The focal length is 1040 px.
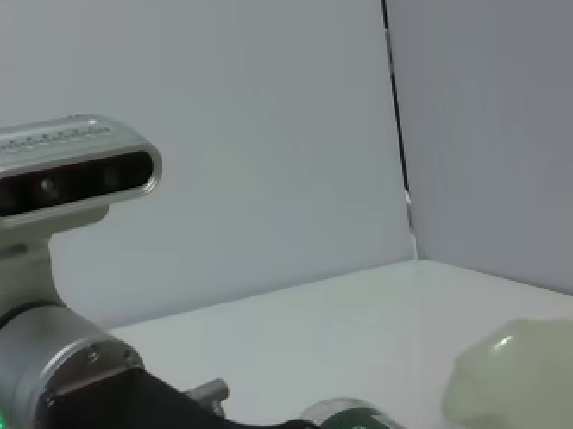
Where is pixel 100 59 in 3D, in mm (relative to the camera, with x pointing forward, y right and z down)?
(918, -165, -139)

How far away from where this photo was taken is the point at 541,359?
1.988ft

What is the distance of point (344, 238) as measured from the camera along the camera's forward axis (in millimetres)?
1038

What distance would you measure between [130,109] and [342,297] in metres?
0.258

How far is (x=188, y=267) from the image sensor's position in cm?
97.9

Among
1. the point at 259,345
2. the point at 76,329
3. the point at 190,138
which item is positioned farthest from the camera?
the point at 190,138

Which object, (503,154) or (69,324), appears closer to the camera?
(69,324)

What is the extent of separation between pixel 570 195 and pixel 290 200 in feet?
0.902

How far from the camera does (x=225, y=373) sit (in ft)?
2.568

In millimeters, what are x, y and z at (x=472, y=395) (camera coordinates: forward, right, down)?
(579, 100, 98)

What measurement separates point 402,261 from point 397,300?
0.481ft

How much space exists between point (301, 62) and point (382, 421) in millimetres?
562

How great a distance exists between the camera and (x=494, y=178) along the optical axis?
0.928 meters

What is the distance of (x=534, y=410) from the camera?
56.9cm

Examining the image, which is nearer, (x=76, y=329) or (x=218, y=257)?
(x=76, y=329)

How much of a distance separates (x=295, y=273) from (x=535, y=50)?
0.321 m

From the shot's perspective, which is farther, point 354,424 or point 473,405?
point 473,405

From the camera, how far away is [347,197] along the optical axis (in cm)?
103.4

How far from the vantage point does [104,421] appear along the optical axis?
404mm

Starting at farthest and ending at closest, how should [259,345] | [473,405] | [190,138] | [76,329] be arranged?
[190,138] > [259,345] > [473,405] > [76,329]

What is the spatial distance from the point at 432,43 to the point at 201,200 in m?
0.258

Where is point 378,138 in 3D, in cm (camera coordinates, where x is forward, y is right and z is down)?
(103.9, 9.1, -7.5)

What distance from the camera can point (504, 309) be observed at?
0.859 m
